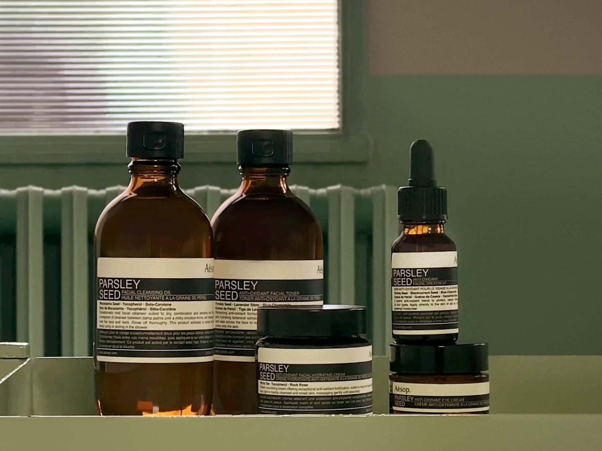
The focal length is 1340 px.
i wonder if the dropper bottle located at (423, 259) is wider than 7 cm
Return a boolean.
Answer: false
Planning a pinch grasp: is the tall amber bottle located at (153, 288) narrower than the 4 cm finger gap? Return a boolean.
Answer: false
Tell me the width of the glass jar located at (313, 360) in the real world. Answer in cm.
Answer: 5.9
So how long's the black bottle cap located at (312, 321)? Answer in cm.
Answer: 5.5
